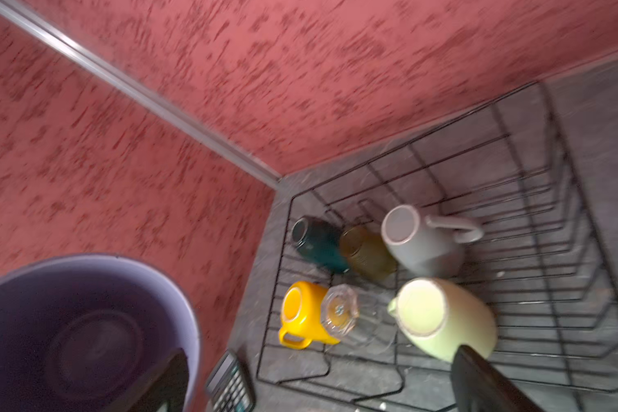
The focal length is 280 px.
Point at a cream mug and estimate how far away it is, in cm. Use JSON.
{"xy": [442, 318], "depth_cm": 27.1}
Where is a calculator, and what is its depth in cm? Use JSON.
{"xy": [229, 389], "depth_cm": 63.3}
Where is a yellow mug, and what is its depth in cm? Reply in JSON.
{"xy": [300, 314], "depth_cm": 42.0}
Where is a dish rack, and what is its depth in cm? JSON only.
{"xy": [488, 167], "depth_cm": 43.5}
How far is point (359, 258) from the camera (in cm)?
42.2
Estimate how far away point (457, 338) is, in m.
0.28
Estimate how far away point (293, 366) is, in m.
0.56
